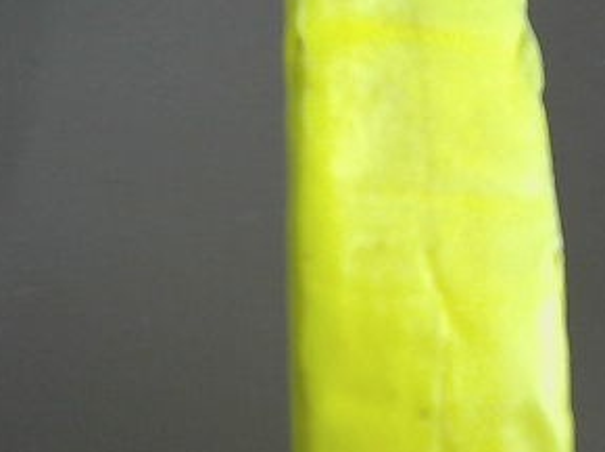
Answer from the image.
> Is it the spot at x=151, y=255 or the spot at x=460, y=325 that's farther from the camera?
The spot at x=151, y=255
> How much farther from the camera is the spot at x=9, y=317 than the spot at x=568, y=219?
119 mm
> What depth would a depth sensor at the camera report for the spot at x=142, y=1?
430 mm
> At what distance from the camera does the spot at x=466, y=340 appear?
129 mm
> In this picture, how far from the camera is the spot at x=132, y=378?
400 mm
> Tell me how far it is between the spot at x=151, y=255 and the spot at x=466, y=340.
290 mm
